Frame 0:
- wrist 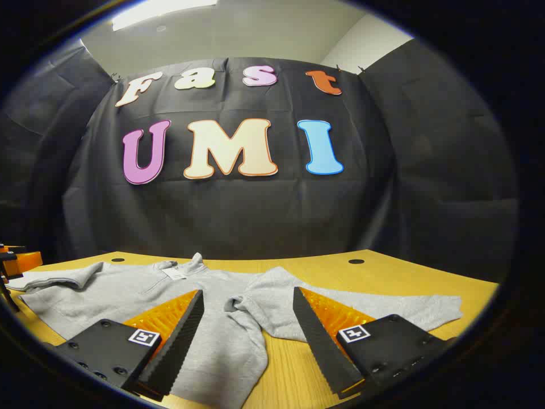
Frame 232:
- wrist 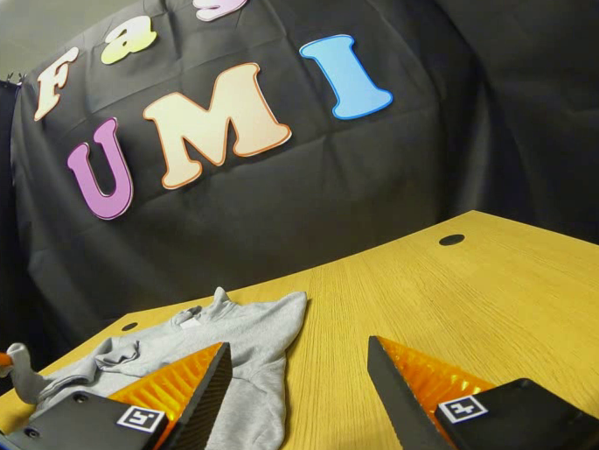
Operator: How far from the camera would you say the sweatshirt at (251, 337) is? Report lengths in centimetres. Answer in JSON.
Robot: {"value_cm": 39.3}
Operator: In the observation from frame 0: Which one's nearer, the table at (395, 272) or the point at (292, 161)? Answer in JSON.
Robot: {"value": "table at (395, 272)"}
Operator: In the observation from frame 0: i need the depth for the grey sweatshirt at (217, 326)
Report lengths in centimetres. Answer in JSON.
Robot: {"value_cm": 20.0}
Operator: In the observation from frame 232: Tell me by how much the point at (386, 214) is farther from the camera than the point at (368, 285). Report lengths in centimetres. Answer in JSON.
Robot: {"value_cm": 22.4}
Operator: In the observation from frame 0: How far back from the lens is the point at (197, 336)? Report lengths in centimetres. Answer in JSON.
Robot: {"value_cm": 16.7}
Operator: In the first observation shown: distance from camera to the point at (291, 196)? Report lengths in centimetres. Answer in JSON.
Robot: {"value_cm": 72.3}
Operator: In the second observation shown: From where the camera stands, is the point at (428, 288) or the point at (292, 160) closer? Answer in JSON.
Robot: {"value": "point at (428, 288)"}
